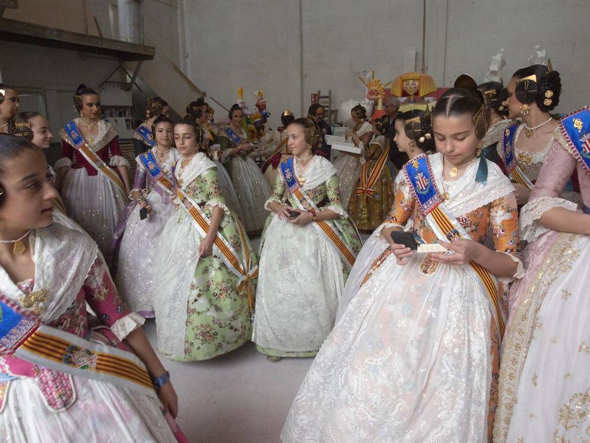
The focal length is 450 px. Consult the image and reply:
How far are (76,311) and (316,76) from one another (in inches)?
302

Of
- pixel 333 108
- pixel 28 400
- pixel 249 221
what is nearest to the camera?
pixel 28 400

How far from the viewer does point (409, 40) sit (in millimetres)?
7353

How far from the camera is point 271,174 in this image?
5604 millimetres

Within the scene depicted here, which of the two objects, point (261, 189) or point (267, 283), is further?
point (261, 189)

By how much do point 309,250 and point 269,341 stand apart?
1.98ft

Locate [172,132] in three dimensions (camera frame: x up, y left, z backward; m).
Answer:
(0.58, 0.81, -3.01)

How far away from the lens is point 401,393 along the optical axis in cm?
130

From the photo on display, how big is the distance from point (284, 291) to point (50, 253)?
62.6 inches

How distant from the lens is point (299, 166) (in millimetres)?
2678

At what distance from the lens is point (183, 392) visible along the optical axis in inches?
94.3

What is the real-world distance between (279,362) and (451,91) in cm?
188

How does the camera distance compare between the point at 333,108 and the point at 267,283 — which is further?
the point at 333,108

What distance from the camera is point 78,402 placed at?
106 centimetres

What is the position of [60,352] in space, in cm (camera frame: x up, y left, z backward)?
(-31, 55, -106)

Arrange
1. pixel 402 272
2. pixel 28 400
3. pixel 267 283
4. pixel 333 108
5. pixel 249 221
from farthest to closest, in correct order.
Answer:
pixel 333 108, pixel 249 221, pixel 267 283, pixel 402 272, pixel 28 400

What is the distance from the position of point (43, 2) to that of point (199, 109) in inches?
78.4

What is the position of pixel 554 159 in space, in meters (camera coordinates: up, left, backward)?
(0.19, -0.79, -1.33)

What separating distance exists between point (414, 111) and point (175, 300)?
1.66m

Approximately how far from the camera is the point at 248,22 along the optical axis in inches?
341

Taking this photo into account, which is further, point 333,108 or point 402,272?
point 333,108

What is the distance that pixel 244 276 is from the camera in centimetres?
266

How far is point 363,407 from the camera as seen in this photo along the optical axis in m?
1.34
